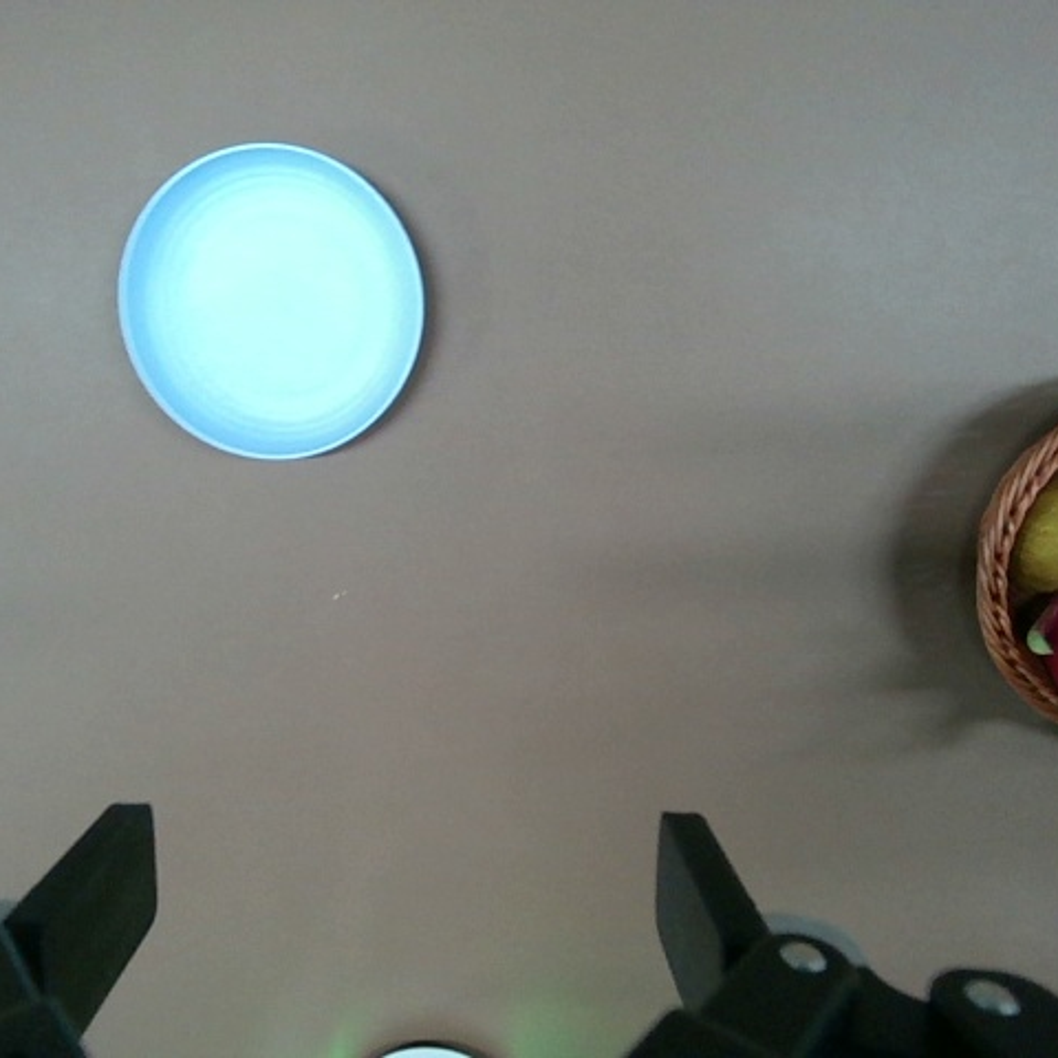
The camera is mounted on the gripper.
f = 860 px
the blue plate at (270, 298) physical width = 0.20 metres
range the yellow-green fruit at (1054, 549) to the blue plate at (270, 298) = 0.52 metres
